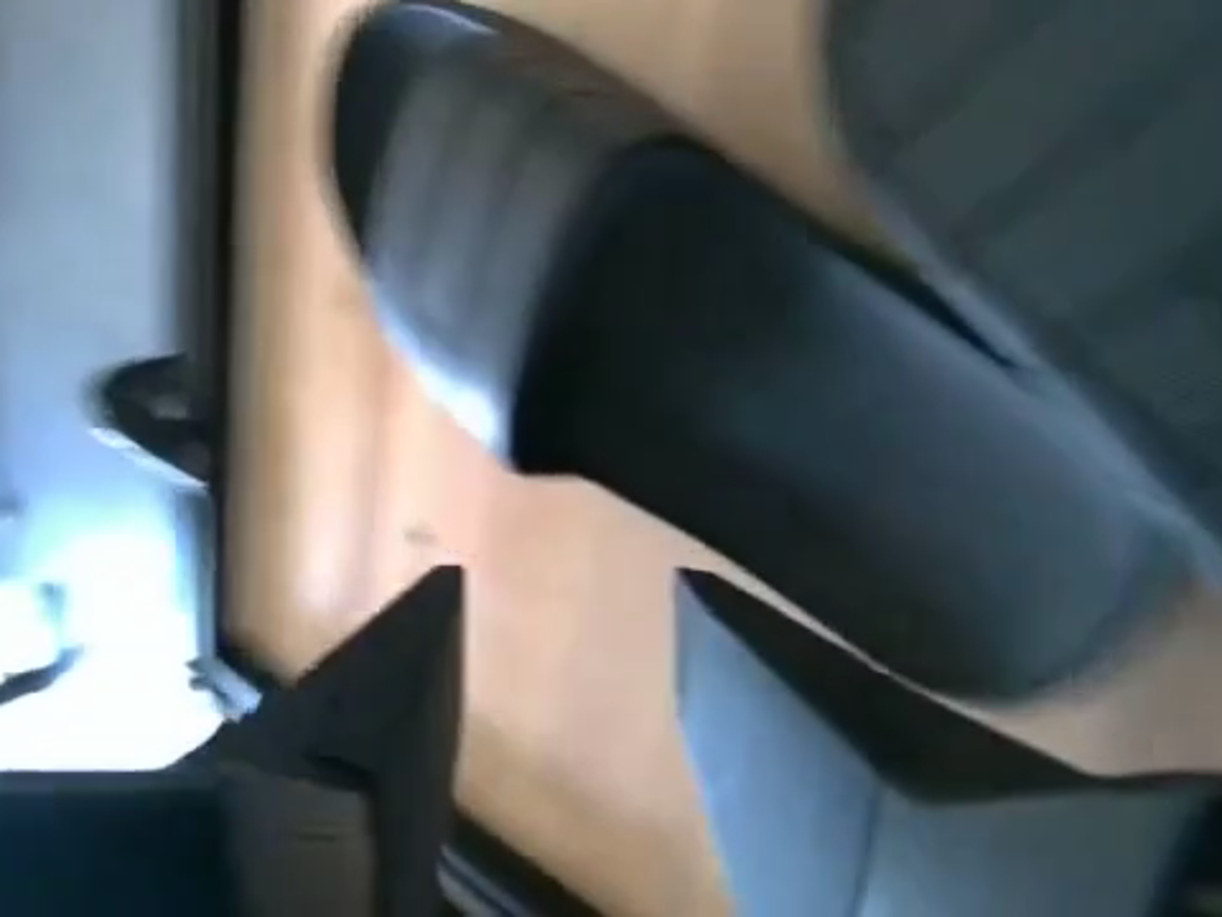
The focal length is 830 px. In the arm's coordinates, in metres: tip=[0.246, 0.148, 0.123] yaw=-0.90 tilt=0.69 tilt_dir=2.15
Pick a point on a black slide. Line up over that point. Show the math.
Black slide: pixel (836, 436)
Going straight down, the gripper lands at: (887, 420)
Gap right in the image ≈ -0.013 m
Gap up in the image ≈ -0.006 m
Image right, in the arm's axes = (cos(yaw), sin(yaw)) = (cos(-0.90), sin(-0.90)) = (0.622, -0.783)
Image up, in the arm's axes = (-sin(yaw), cos(yaw)) = (0.783, 0.622)
Move = gap right × image right + gap up × image up = -0.013 × (0.622, -0.783) + (-0.006) × (0.783, 0.622) = (-0.013, 0.006) m
Goal = tip + move = (0.246, 0.148) + (-0.013, 0.006) = (0.233, 0.154) m
Length of the move = √((-0.013)² + 0.006²) = 0.014 m
Lined up to begin with (within 0.02 m)? 0.014 < 0.02, so yes
